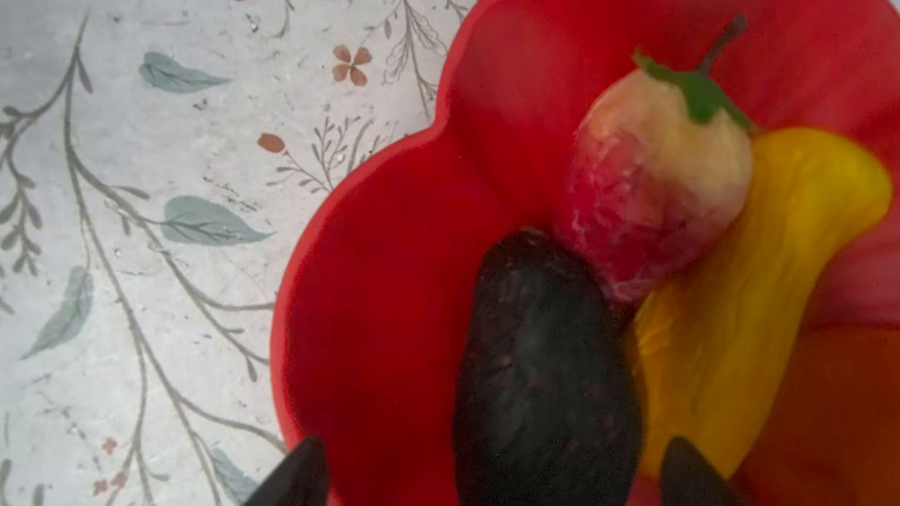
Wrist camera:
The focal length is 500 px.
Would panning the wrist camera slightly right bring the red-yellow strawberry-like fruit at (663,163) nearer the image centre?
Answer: yes
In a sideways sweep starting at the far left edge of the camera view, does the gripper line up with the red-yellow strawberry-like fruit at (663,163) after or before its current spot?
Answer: after
